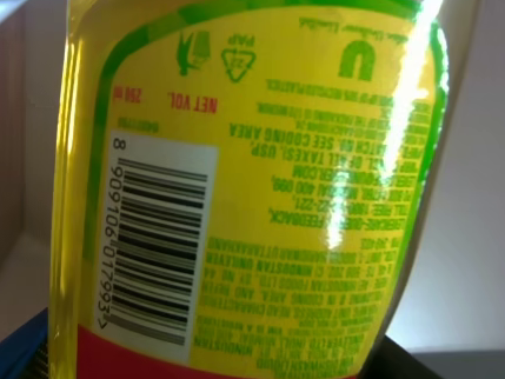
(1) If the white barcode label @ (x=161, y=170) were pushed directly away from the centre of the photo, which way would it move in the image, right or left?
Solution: left
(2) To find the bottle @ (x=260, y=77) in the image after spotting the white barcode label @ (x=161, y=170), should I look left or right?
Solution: right
